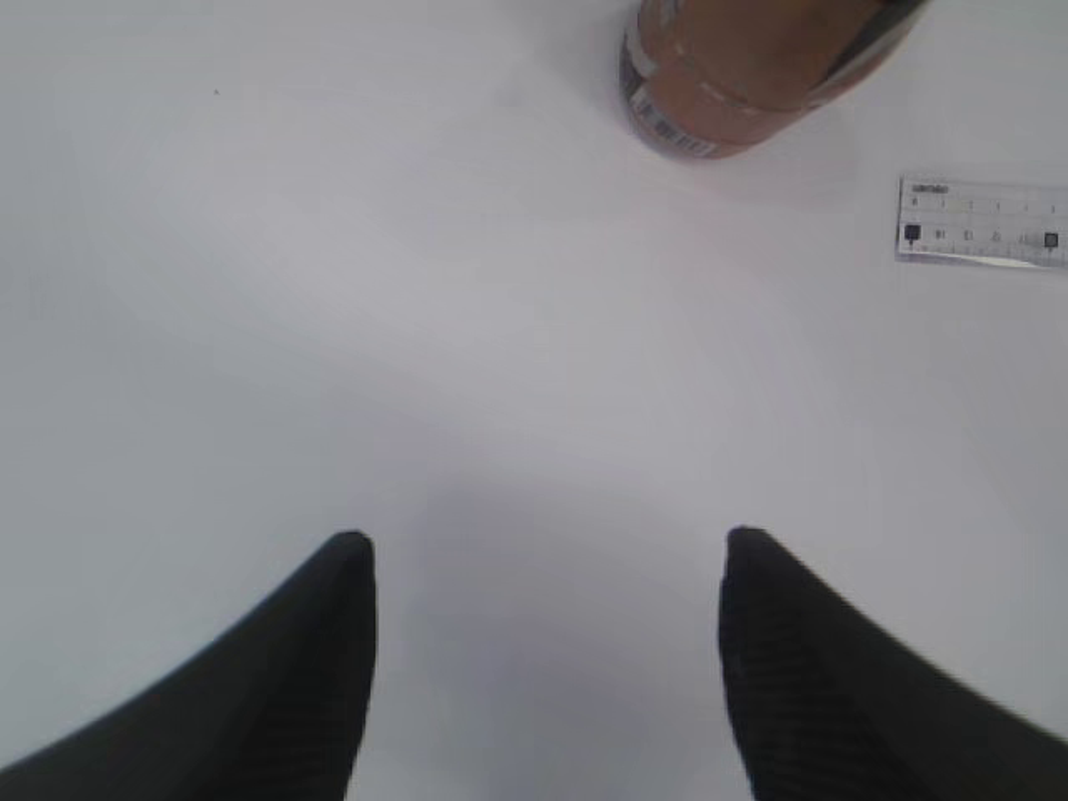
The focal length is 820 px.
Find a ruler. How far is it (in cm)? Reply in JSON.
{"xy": [952, 221], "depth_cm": 28.8}
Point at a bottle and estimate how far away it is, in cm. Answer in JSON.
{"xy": [718, 74], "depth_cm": 20.5}
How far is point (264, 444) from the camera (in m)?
0.26
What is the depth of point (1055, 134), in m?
0.29
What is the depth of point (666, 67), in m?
0.22
